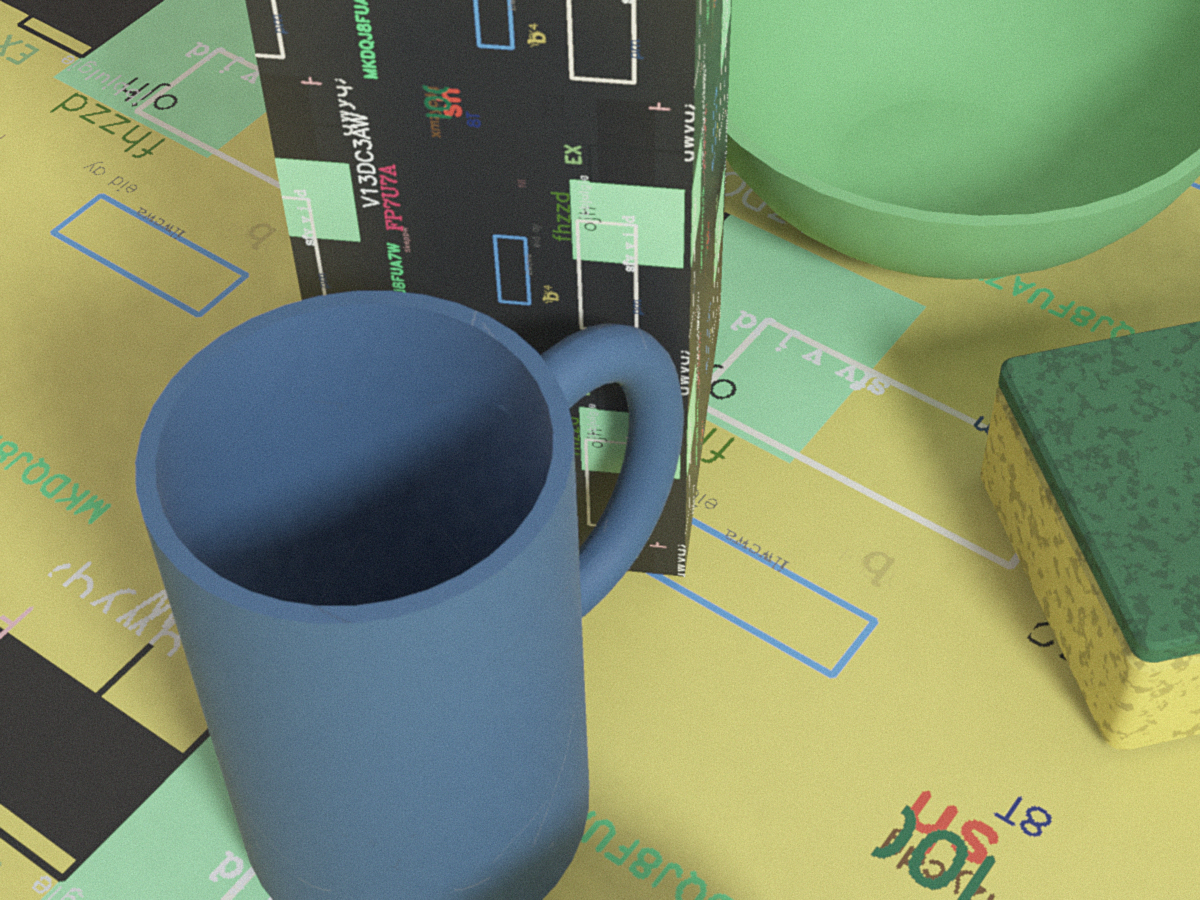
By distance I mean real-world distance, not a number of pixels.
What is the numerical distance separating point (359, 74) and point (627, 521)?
3.96 inches

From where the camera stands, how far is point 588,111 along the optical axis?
0.318 meters

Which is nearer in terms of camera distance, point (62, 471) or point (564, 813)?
point (564, 813)

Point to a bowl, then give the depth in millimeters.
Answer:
(965, 125), 491 millimeters

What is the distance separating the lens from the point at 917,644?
0.397 m

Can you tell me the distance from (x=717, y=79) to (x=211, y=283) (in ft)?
0.502

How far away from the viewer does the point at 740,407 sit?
1.438 ft

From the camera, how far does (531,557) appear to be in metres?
0.290

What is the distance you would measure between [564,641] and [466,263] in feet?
0.235

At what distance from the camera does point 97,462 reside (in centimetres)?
43.2

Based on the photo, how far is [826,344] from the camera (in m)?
0.450

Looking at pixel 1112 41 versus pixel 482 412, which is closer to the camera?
pixel 482 412

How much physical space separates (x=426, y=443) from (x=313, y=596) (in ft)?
0.145

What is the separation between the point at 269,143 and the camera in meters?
0.498

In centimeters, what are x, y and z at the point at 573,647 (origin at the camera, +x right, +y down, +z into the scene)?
(-0.4, 3.2, 32.5)

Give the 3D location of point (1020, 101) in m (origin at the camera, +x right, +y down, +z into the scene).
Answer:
(0.104, -0.086, 0.496)

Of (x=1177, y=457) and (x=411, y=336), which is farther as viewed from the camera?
(x=1177, y=457)

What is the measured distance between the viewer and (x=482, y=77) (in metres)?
0.316
